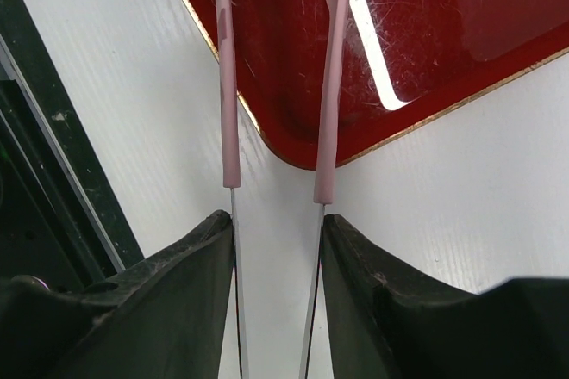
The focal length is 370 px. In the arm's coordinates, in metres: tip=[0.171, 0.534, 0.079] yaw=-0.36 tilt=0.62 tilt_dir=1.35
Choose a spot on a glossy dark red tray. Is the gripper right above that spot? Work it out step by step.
Glossy dark red tray: at (454, 29)
Where the gripper would land: (289, 176)
Error right in the picture ≈ 0.078 m
Error up in the picture ≈ 0.076 m
Picture right, in the arm's axes = (cos(yaw), sin(yaw)) = (cos(-0.36), sin(-0.36)) = (0.936, -0.352)
Picture up, in the arm's axes = (-sin(yaw), cos(yaw)) = (0.352, 0.936)
Move = error right · picture right + error up · picture up = 0.078 · (0.936, -0.352) + 0.076 · (0.352, 0.936) = (0.100, 0.044) m
Target = tip + move = (0.171, 0.534) + (0.100, 0.044) = (0.271, 0.578) m
Distance to move = √(0.100² + 0.044²) = 0.109 m
Lined up (within 0.02 m)? 0.109 ≥ 0.02, so no
